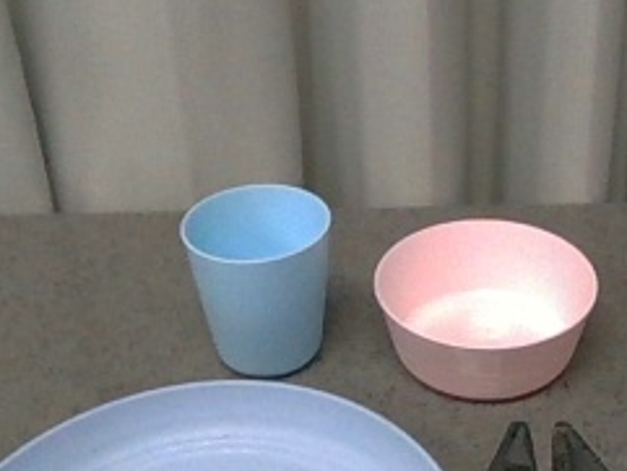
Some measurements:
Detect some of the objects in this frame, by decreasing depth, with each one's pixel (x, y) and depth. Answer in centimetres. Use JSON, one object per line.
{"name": "pink bowl", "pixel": [480, 308], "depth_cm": 60.3}
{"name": "blue cup", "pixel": [256, 253], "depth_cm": 57.5}

